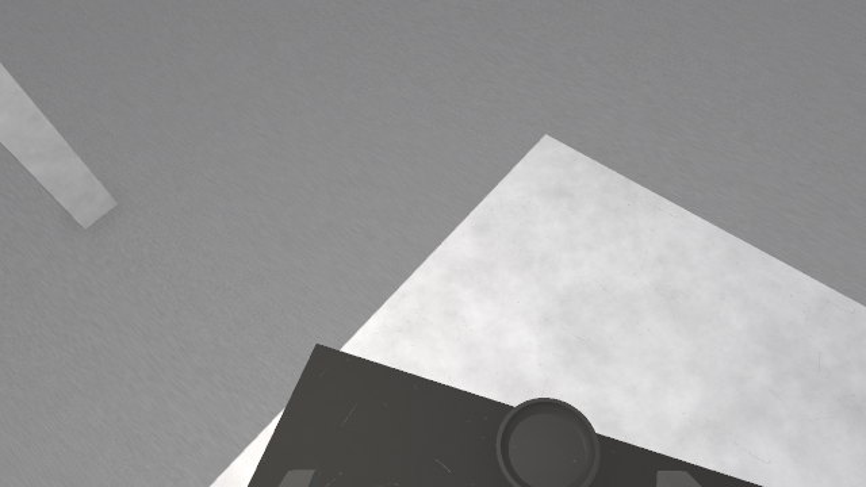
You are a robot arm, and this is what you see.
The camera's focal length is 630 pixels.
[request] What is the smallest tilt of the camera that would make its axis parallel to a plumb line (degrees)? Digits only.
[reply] 33
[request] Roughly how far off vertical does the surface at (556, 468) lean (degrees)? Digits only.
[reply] 90
